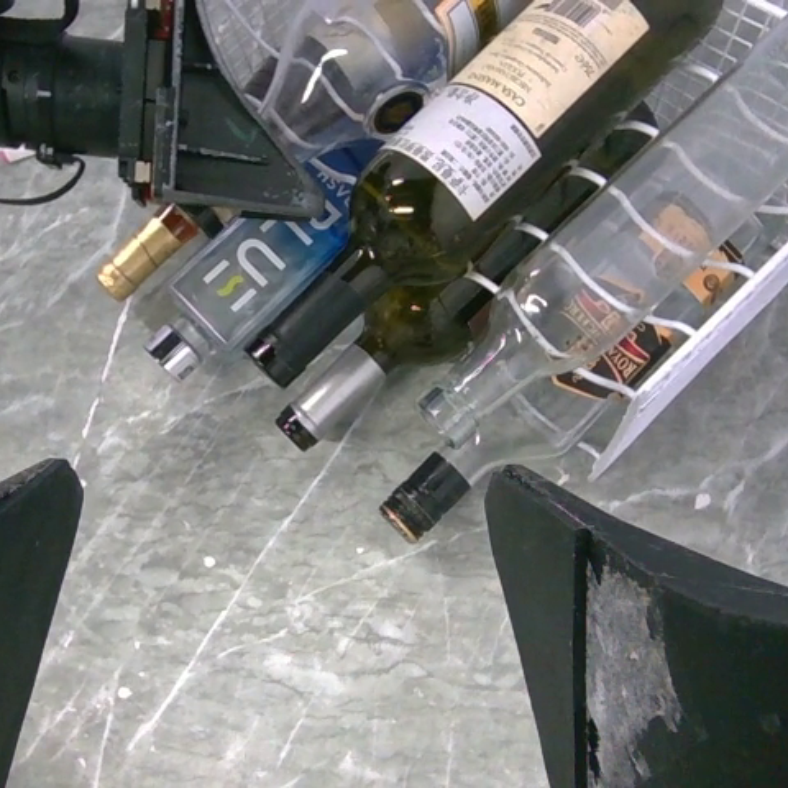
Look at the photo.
Prompt: How far apart are the fingertips and the green wine bottle at column 583, row 53? Answer in a sentence.
Response: The straight-line distance between the gripper tips and the green wine bottle at column 583, row 53 is 10.9 inches.

